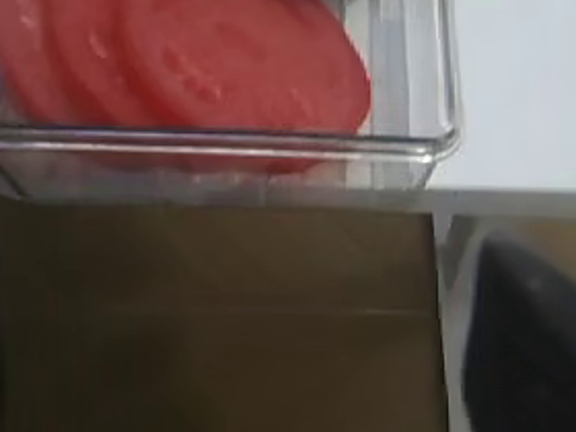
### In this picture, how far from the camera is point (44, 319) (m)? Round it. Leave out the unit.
1.11

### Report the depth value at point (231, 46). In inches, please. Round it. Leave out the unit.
11

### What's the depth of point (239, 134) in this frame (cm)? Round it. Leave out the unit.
26

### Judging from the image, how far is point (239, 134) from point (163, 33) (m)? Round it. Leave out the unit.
0.04

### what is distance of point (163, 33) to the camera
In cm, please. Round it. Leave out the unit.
27

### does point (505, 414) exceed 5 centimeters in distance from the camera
yes

